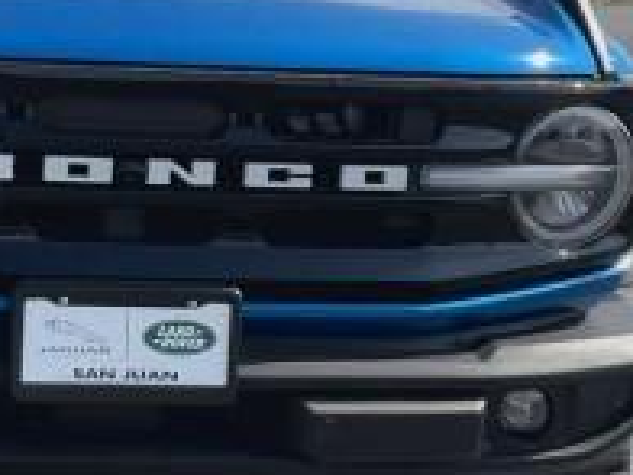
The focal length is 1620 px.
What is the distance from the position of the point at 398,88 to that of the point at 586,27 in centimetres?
48

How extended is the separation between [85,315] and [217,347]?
0.20 meters

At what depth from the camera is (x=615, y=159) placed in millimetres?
2766

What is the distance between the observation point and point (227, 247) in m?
2.52

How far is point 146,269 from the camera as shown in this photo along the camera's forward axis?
96.8 inches

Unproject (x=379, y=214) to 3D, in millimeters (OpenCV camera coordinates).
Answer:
(98, -37, 2624)

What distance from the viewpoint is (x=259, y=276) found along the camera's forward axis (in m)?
2.51

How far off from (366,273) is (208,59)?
417 mm

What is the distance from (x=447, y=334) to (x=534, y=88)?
0.41 m

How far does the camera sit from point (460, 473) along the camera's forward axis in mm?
2602

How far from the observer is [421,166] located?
2.61 metres

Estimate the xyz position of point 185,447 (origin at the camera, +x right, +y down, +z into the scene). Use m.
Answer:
(-0.20, 0.32, 2.47)

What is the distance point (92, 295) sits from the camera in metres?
2.40

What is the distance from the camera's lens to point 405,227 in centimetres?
265

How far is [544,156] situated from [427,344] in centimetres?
38

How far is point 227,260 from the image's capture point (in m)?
2.51

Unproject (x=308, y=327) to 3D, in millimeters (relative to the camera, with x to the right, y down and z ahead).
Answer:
(-14, 141, 2566)

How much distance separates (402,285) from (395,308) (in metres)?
0.04
